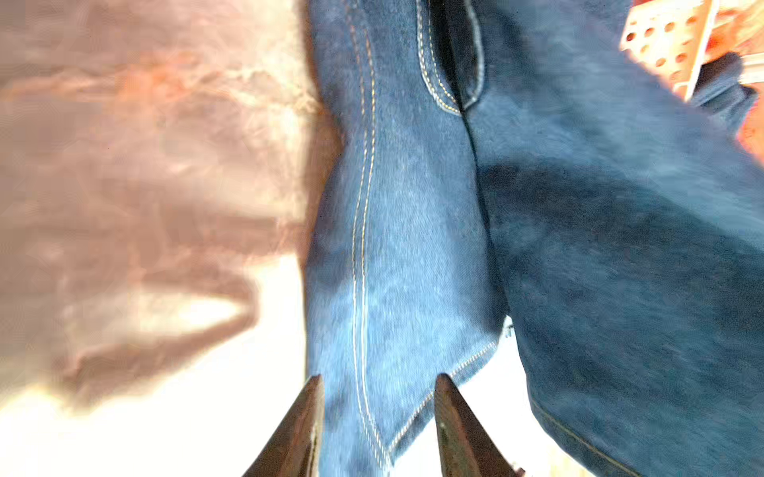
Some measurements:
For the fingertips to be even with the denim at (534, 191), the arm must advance 7.9 centimeters.
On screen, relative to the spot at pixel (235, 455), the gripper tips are higher.
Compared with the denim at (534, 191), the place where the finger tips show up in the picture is lower.
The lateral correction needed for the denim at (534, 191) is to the right.
